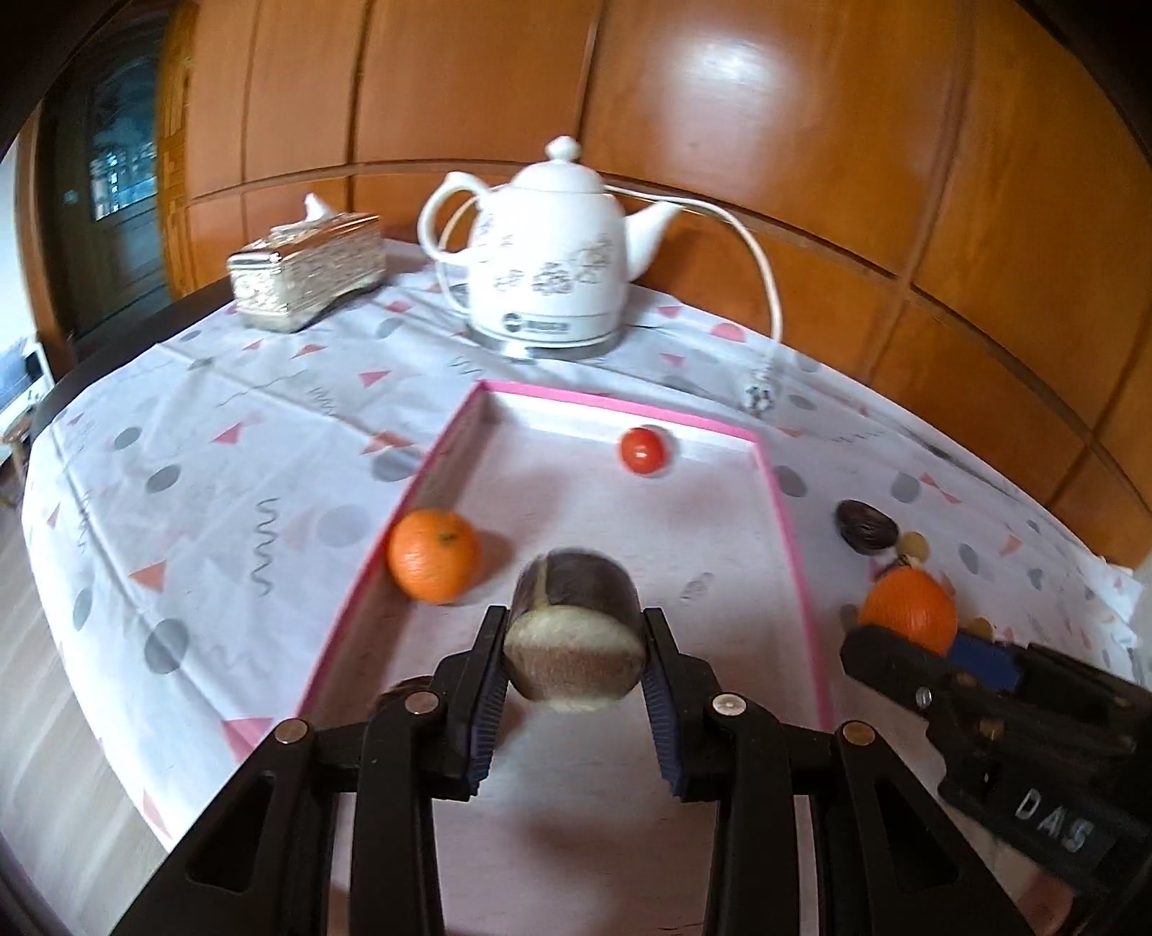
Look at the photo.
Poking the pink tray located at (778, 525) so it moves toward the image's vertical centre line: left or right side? Right.
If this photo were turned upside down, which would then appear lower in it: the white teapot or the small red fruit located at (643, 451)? The white teapot.
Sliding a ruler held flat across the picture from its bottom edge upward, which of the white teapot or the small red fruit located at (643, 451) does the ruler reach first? The small red fruit.
